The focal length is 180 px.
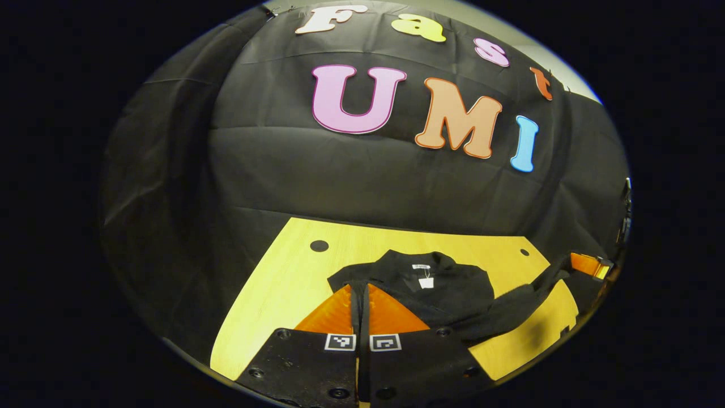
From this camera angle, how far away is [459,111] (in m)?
0.49

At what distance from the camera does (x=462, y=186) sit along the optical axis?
622mm

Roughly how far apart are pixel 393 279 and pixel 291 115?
0.64 m

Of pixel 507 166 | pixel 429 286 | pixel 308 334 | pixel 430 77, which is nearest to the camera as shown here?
pixel 308 334

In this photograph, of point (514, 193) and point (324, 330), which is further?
point (514, 193)

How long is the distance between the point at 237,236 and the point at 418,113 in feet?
3.14

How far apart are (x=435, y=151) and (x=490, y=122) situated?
0.29 m

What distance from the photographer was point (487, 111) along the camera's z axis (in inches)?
18.50

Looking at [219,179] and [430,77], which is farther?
[219,179]

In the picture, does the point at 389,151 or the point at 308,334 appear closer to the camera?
the point at 308,334

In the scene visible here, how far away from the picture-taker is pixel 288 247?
45.2cm

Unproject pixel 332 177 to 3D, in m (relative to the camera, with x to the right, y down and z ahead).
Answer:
(-0.101, -0.113, 0.601)

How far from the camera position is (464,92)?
0.46 meters

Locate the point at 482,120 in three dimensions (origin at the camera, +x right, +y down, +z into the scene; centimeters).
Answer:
(45.5, -36.8, 49.0)

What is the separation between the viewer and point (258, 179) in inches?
23.24

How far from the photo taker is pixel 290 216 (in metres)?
0.65

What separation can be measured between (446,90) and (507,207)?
24.32 inches

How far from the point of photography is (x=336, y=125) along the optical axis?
53.9 centimetres

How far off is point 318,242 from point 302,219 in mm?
174

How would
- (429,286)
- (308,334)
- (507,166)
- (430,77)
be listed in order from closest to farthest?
(308,334) → (429,286) → (430,77) → (507,166)

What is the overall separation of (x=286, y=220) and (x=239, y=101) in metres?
0.60

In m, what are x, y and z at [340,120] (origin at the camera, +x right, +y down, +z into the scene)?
(-0.074, -0.324, 0.532)

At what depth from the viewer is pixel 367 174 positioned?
23.66 inches
